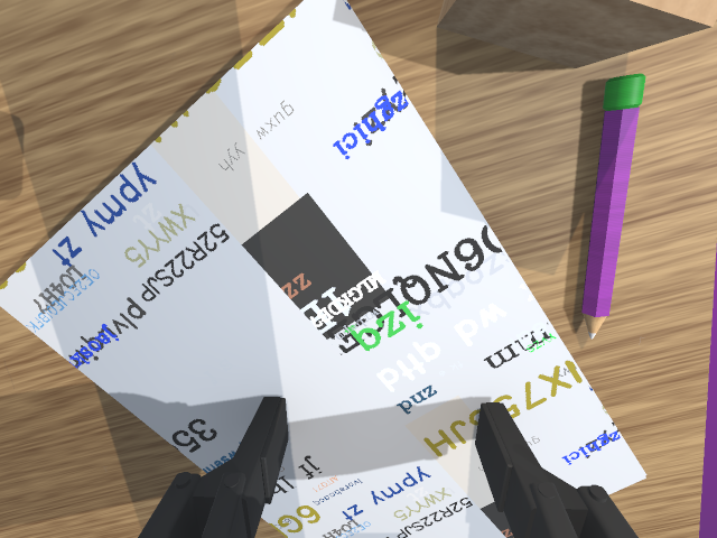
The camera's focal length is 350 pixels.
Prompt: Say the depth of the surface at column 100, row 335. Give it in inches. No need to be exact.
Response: I'd estimate 5 in.

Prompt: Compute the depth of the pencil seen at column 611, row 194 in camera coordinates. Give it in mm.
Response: 119 mm, roughly.

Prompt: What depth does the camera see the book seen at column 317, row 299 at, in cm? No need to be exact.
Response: The camera is 13 cm from the book seen at column 317, row 299.

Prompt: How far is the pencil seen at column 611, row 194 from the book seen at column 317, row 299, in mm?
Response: 108 mm or so.

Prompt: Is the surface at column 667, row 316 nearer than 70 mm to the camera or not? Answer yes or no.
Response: No

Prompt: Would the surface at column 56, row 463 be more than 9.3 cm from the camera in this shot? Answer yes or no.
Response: Yes

